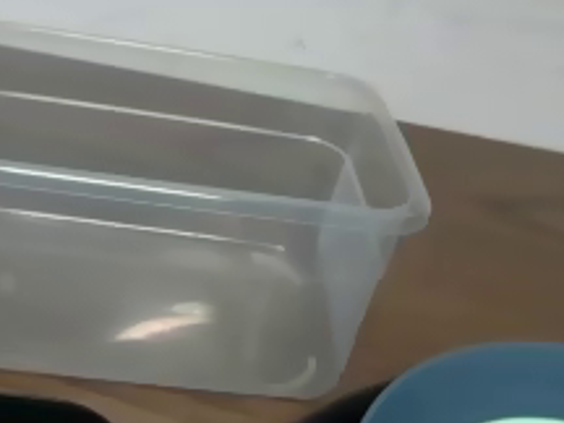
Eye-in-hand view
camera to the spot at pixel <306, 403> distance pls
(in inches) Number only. 14.0
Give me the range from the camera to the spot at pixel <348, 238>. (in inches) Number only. 11.9
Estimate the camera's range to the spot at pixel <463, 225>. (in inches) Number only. 20.3
